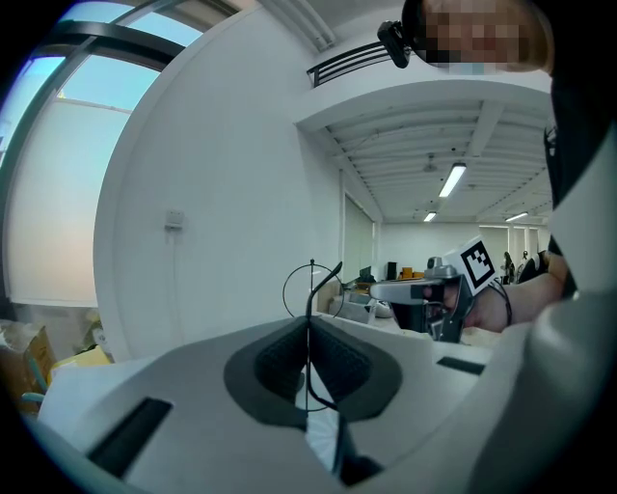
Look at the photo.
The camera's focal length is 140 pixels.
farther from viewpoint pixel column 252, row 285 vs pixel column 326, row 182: Pixel column 326, row 182
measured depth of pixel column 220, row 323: 0.704 m
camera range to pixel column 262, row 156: 0.938 m
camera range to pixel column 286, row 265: 1.174 m
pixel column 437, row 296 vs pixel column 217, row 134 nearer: Pixel column 437, row 296
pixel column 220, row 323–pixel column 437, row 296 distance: 0.956 m
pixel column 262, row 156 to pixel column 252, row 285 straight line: 0.907 m
